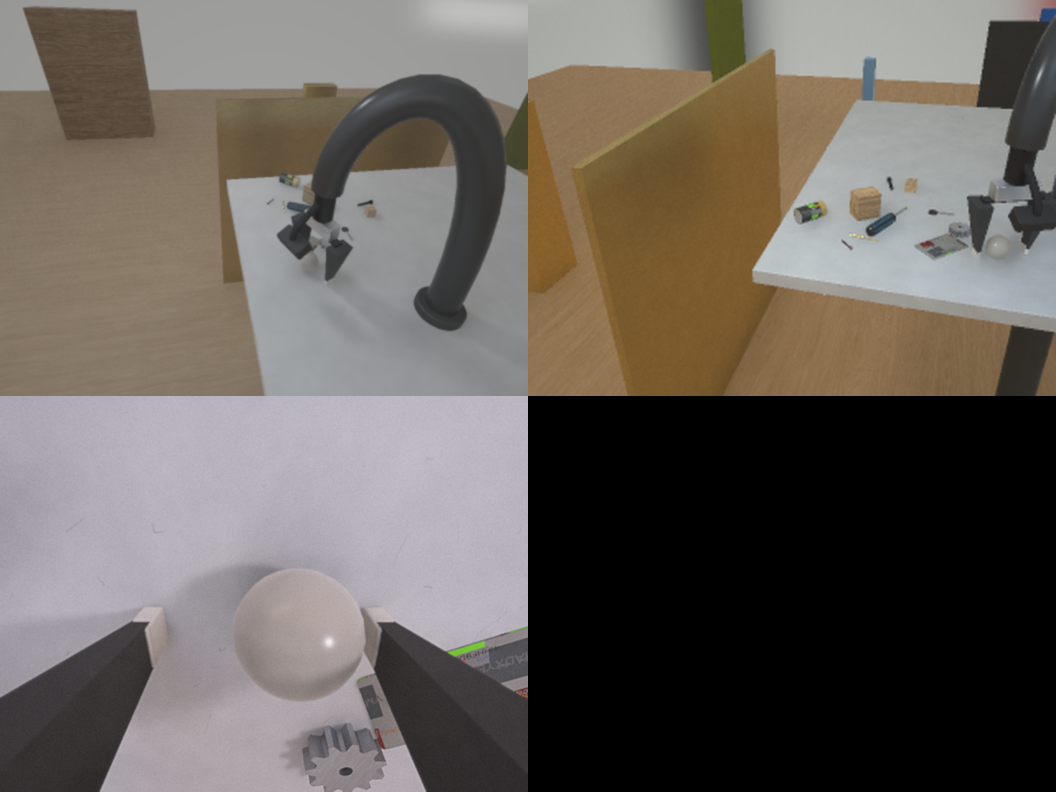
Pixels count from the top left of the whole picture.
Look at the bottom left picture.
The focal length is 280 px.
Measured from the camera, the ball at (299, 635) is 7.4 cm away.
The camera sees the gear at (341, 755) at a depth of 13.7 cm.
The distance between the lens and pixel (381, 564) is 10.7 cm.
